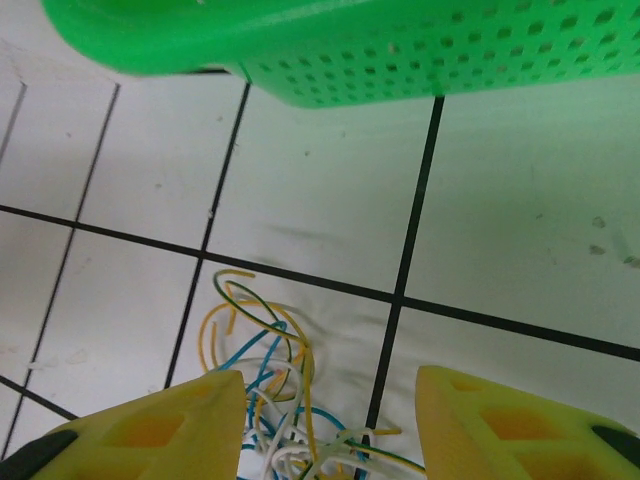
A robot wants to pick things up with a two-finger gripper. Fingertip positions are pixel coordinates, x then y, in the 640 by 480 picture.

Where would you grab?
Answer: [[249, 345], [273, 293]]

